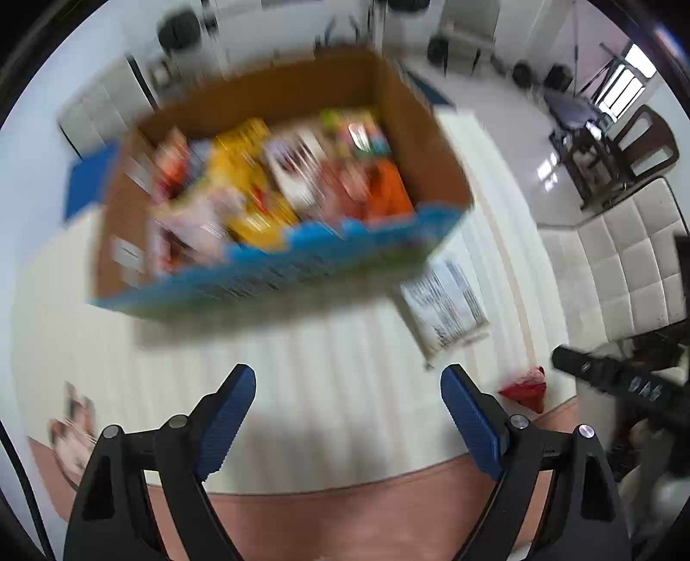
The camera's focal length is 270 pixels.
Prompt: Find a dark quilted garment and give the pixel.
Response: I can't spot any dark quilted garment.

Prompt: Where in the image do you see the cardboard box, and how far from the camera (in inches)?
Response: (401, 142), 10.5 in

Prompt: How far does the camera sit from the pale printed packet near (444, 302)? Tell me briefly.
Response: The camera is 9.8 in from the pale printed packet near (444, 302).

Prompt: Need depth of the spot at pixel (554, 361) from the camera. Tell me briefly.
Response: Around 5.7 in.

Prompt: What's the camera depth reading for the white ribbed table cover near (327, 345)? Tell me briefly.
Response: 10.1 in.

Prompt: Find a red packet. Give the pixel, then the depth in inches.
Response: (524, 390), 9.2 in

